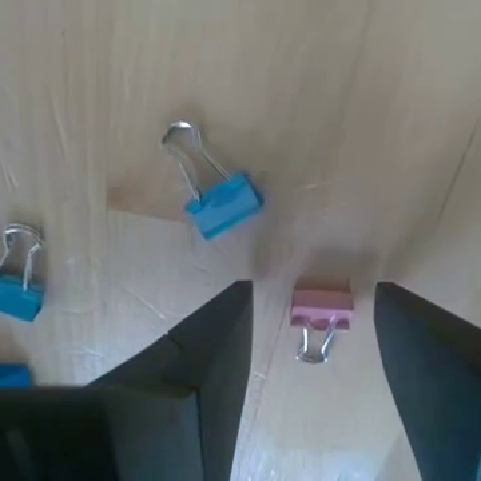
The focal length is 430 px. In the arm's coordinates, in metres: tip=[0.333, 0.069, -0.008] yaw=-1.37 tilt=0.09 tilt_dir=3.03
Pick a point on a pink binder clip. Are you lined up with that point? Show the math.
Pink binder clip: at (321, 310)
Where the gripper would land: (314, 310)
Offset right in the image ≈ 0.001 m
Offset up in the image ≈ 0.000 m
Image right, in the arm's axes = (cos(yaw), sin(yaw)) = (cos(-1.37), sin(-1.37)) = (0.199, -0.980)
Image up, in the arm's axes = (-sin(yaw), cos(yaw)) = (0.980, 0.199)
Move = offset right · image right + offset up · image up = 0.001 · (0.199, -0.980) + 0.000 · (0.980, 0.199) = (0.000, -0.001) m
Goal = tip + move = (0.333, 0.069) + (0.000, -0.001) = (0.333, 0.068) m
Distance to move = √(0.000² + (-0.001)²) = 0.001 m
Lined up (within 0.02 m)? 0.001 < 0.02, so yes
